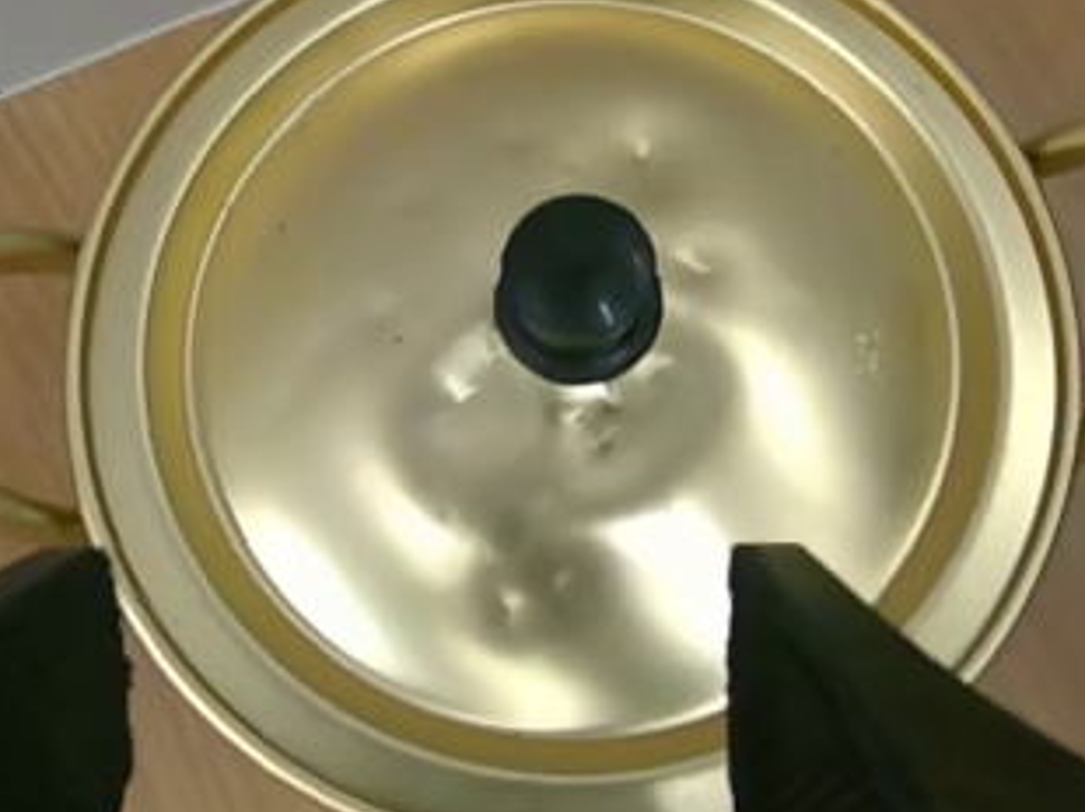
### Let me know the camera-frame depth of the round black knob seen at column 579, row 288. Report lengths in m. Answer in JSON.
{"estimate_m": 0.206}

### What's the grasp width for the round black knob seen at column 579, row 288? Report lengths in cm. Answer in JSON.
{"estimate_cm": 2.5}

